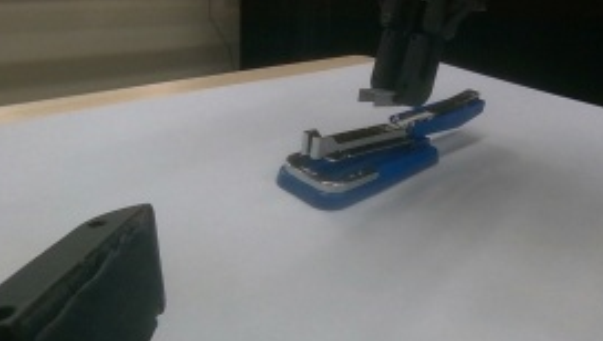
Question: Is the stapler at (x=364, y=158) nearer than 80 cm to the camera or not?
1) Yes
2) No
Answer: 1

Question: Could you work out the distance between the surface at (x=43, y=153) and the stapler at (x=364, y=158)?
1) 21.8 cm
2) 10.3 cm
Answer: 1

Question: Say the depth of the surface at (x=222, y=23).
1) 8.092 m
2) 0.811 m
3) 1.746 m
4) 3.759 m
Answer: 3

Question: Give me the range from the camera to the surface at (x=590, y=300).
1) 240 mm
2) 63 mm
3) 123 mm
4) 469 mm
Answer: 1

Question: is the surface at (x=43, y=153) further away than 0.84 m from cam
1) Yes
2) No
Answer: 2

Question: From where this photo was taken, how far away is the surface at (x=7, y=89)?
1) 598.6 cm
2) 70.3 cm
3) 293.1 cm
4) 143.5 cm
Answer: 4

